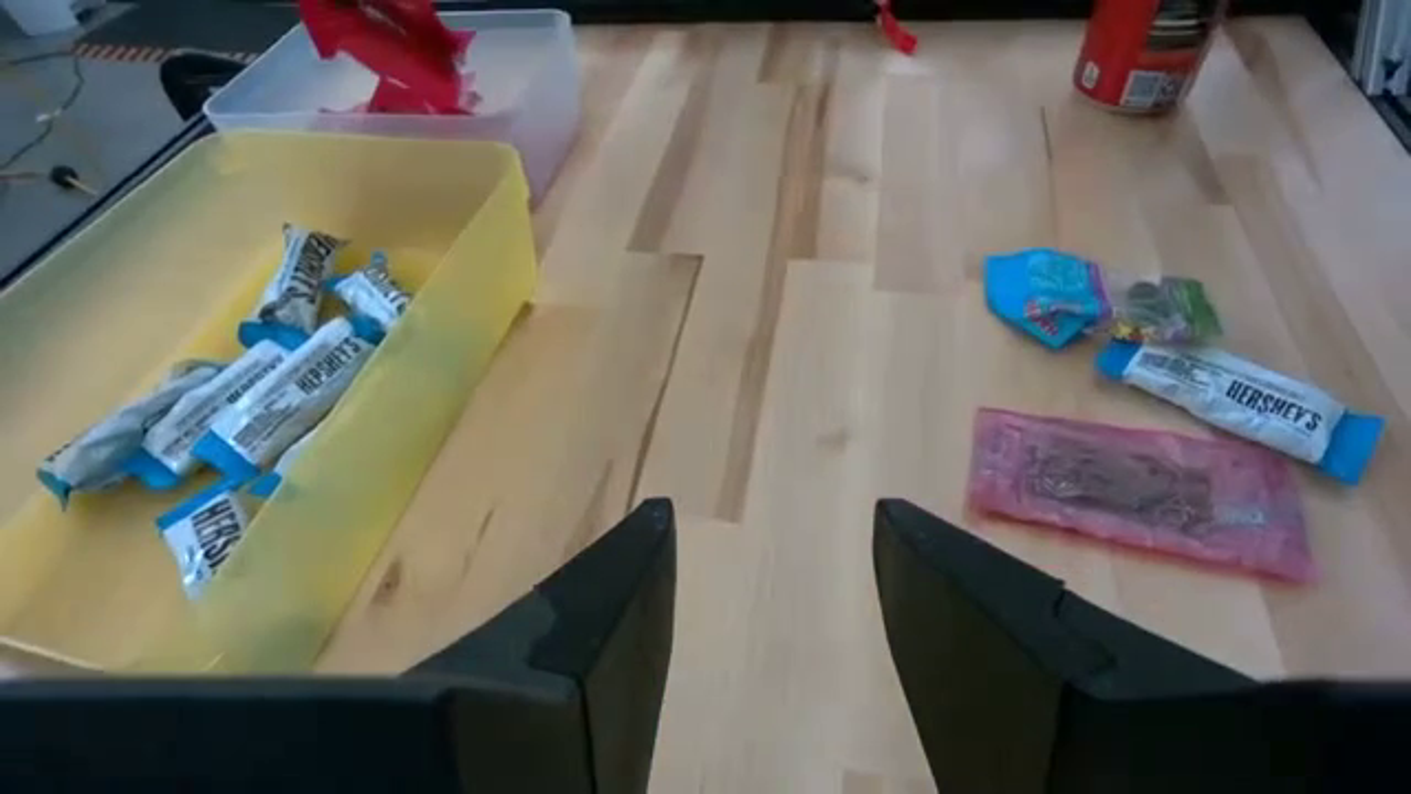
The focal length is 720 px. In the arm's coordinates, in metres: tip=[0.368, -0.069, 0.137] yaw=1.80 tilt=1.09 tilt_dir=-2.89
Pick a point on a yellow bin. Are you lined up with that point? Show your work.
Yellow bin: at (135, 301)
Going straight down, the gripper lands at: (770, 782)
Error right in the picture: about -0.299 m
Error up in the picture: about 0.211 m
Picture right, in the arm's axes = (cos(yaw), sin(yaw)) = (cos(1.80), sin(1.80)) = (-0.227, 0.974)
Picture up, in the arm's axes = (-sin(yaw), cos(yaw)) = (-0.974, -0.227)
Move = error right * picture right + error up * picture up = -0.299 * (-0.227, 0.974) + 0.211 * (-0.974, -0.227) = (-0.138, -0.339) m
Goal = tip + move = (0.368, -0.069) + (-0.138, -0.339) = (0.230, -0.408) m
Length of the move = sqrt((-0.138)^2 + (-0.339)^2) = 0.366 m
Lined up (within 0.02 m)? 0.366 >= 0.02, so no
